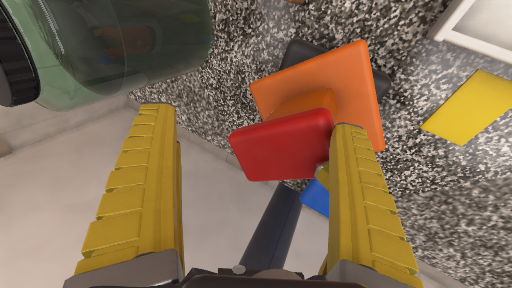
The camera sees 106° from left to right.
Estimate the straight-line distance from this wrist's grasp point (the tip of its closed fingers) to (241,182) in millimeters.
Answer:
1678

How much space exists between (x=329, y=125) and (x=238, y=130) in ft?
0.280

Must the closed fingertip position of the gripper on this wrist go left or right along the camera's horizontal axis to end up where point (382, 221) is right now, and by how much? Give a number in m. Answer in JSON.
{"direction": "right", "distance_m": 0.048}

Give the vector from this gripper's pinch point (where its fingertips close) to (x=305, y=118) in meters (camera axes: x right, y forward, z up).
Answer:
(0.039, 0.002, 0.016)

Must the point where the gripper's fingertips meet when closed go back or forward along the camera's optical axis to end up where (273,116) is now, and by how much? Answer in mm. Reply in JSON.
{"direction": "forward", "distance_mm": 85}

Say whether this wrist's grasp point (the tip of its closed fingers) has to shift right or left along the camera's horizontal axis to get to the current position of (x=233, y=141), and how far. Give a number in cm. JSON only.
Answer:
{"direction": "left", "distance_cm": 2.0}

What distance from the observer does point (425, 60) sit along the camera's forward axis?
0.824 ft

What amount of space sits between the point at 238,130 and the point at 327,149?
0.085 m

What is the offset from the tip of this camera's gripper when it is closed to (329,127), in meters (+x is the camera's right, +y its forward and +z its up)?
(0.056, -0.002, 0.009)

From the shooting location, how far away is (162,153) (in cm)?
8.9

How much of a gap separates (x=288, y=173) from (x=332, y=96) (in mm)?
119

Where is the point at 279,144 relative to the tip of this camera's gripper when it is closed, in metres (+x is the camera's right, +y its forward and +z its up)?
(0.022, 0.020, -0.004)

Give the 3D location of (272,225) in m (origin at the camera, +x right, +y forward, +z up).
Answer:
(0.064, 0.751, -0.315)

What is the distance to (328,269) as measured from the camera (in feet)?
0.221

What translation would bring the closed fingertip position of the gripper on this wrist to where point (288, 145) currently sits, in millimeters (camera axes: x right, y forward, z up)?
(29, 17, -5)

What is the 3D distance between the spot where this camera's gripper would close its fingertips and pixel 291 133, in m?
0.032

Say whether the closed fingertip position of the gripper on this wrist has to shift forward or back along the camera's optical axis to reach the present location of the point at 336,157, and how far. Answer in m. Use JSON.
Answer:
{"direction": "back", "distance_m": 0.041}

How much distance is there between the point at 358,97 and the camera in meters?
0.244

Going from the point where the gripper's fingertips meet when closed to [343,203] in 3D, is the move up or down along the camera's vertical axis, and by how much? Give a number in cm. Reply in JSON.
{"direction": "down", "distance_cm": 2.8}

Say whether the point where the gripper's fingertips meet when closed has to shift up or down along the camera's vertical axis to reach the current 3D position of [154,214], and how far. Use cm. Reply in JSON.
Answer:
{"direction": "down", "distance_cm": 2.7}
